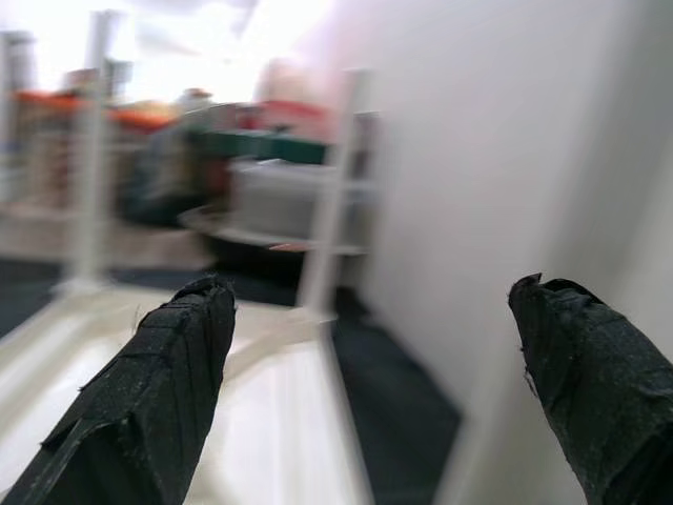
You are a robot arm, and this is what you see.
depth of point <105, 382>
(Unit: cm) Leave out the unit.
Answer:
6.3
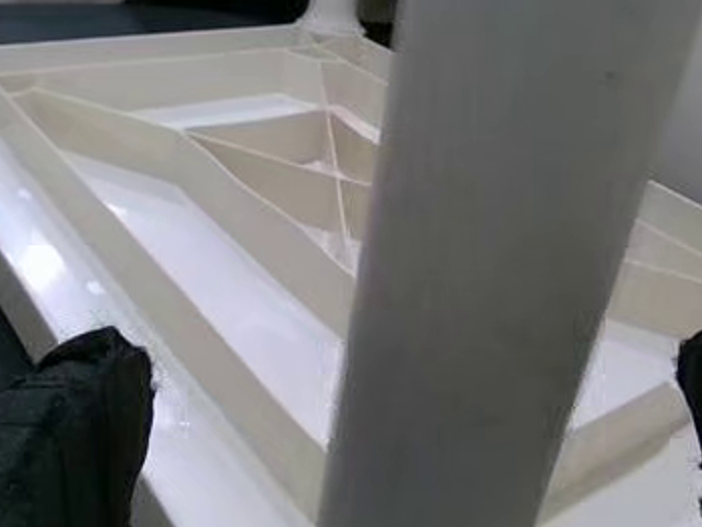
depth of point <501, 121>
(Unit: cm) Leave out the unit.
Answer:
7.4
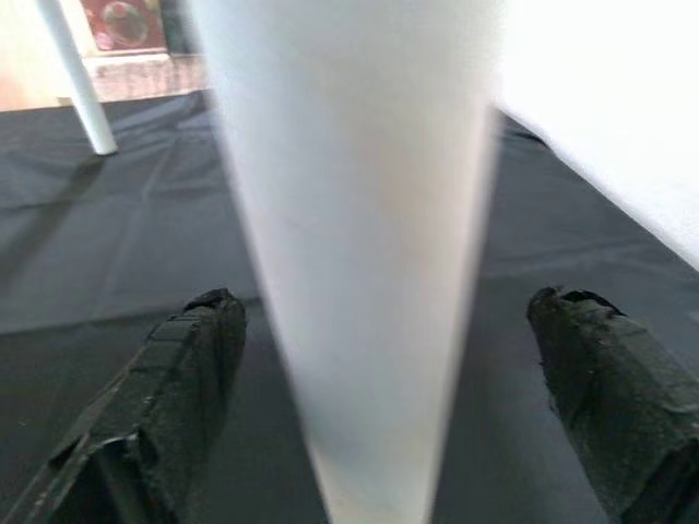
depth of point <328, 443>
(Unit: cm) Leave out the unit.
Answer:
10.2
